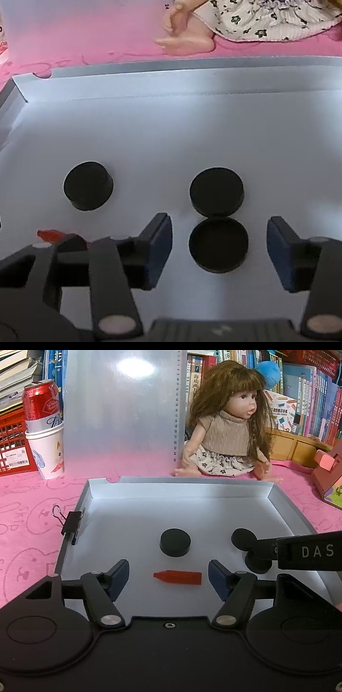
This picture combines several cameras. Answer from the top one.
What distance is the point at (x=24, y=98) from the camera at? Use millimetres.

~320 mm

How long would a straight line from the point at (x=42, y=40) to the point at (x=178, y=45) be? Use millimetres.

~168 mm

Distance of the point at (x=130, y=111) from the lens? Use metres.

~0.279 m

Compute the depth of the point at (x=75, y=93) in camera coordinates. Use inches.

~11.8 in

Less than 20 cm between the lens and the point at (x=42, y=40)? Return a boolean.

false

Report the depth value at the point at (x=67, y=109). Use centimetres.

~29.9 cm

